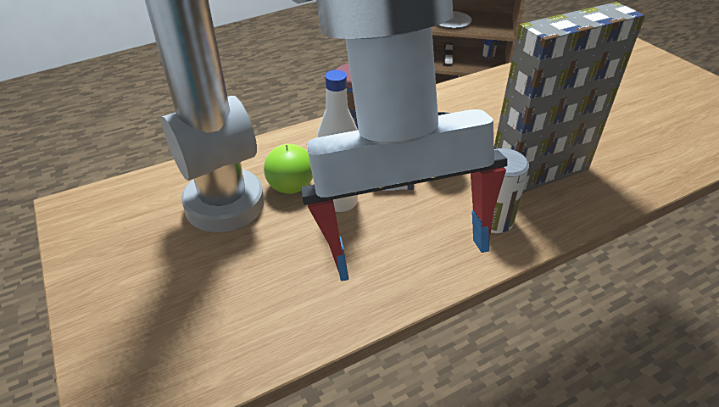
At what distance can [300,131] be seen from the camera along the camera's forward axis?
1047 millimetres

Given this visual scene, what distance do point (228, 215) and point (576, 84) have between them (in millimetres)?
558

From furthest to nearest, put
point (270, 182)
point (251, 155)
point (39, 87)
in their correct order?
point (39, 87) → point (270, 182) → point (251, 155)

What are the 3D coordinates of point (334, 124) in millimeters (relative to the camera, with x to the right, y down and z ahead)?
(-36, -114, 771)

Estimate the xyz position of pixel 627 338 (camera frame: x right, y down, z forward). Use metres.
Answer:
(0.895, 0.453, 1.787)

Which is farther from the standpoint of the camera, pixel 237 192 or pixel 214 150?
pixel 237 192

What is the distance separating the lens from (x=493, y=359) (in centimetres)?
173.0

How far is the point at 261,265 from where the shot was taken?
0.787m

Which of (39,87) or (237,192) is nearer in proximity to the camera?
(237,192)

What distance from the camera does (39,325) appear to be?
182.8cm

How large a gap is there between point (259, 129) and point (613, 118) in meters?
1.934

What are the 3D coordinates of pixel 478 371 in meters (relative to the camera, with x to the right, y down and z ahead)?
(0.378, 0.535, 1.697)

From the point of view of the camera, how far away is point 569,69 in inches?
30.09

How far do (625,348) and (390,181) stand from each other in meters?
1.735

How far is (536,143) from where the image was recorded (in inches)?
32.99

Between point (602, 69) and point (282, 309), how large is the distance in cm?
58.5

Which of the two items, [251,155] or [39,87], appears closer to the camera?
[251,155]

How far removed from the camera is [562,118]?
828 mm

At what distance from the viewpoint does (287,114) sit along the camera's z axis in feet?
9.232

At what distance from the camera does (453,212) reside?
2.863 ft

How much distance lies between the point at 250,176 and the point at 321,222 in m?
0.569

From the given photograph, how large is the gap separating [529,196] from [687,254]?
154.0 cm

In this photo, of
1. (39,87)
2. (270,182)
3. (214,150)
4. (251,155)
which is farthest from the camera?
(39,87)
